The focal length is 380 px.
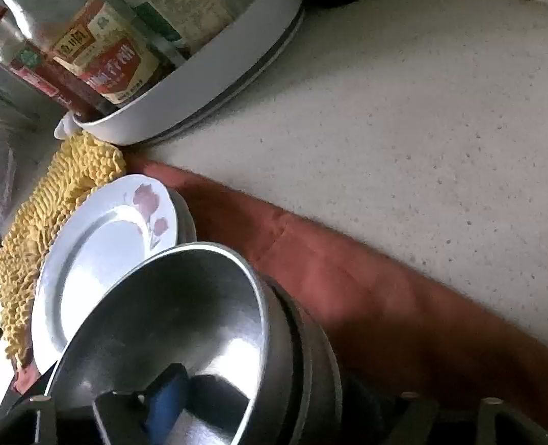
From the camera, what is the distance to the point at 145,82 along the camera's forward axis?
0.956 feet

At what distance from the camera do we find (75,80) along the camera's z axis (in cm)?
31.7

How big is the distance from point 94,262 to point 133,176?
0.249 ft

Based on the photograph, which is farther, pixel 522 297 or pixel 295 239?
pixel 295 239

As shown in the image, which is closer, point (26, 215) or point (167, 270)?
point (167, 270)

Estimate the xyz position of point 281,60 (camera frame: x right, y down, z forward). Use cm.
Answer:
(0.7, -14.5, 31.9)

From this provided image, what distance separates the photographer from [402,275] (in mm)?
173

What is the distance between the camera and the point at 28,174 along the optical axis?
1.842ft

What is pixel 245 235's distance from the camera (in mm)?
234

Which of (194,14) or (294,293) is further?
(194,14)

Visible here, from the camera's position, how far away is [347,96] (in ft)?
0.84

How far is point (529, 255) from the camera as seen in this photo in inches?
5.91

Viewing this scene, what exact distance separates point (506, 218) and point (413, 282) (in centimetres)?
6.0

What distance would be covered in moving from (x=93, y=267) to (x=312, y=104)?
210 mm

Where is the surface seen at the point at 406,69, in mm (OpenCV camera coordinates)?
(92, -111, 243)

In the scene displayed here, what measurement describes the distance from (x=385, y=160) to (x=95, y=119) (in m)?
0.29

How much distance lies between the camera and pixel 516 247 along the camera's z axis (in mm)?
155
